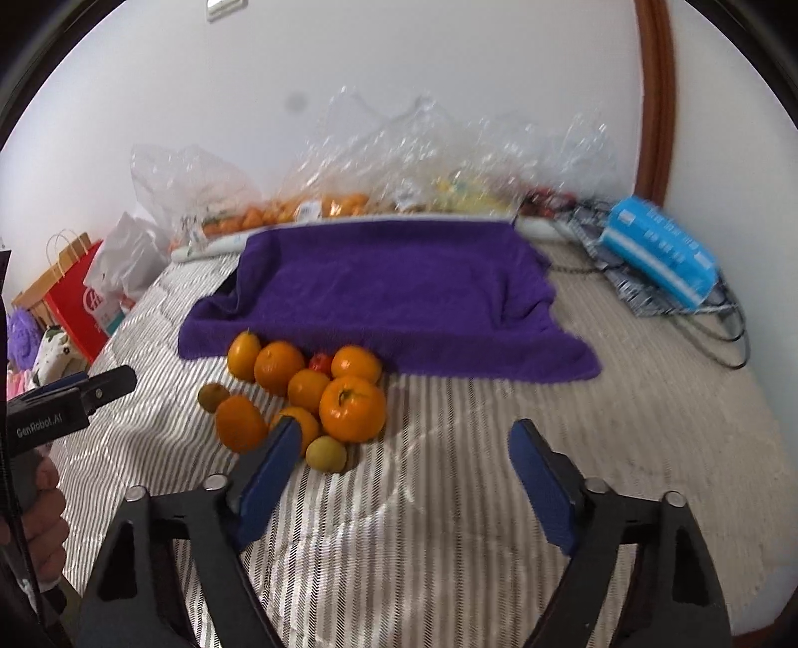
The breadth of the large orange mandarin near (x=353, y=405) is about 4.2 cm.
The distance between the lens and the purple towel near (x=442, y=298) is 29.4 cm.
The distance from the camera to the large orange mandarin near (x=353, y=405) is 17.9 cm.
